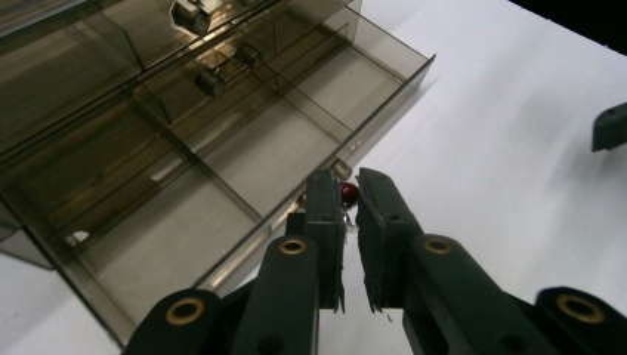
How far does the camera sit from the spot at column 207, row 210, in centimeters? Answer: 18 centimeters
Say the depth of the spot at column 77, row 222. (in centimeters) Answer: 15 centimeters
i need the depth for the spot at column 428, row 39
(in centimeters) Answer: 26 centimeters
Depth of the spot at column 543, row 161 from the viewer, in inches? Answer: 8 inches
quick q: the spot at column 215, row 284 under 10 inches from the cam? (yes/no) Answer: Yes
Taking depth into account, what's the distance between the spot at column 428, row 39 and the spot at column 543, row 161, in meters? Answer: 0.13 meters
